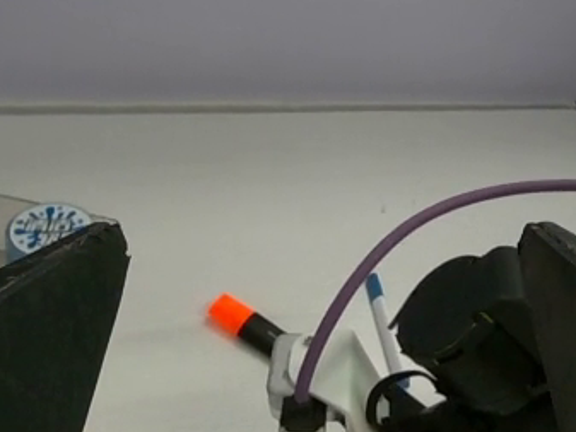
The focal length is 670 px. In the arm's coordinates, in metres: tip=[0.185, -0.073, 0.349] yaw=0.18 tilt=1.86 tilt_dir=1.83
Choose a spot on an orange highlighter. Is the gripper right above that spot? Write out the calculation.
Orange highlighter: at (229, 313)
Spot straight below the gripper: below the image
Gap right in the image ~ -0.010 m
Gap up in the image ~ 0.273 m
Image right, in the arm's axes = (cos(yaw), sin(yaw)) = (cos(0.18), sin(0.18)) = (0.984, 0.179)
Image up, in the arm's axes = (-sin(yaw), cos(yaw)) = (-0.179, 0.984)
Move = gap right * image right + gap up * image up = -0.010 * (0.984, 0.179) + 0.273 * (-0.179, 0.984) = (-0.059, 0.267) m
Goal = tip + move = (0.185, -0.073) + (-0.059, 0.267) = (0.126, 0.194) m
Length of the move = sqrt((-0.059)**2 + 0.267**2) = 0.273 m
Lined up (within 0.02 m)? 0.273 >= 0.02, so no
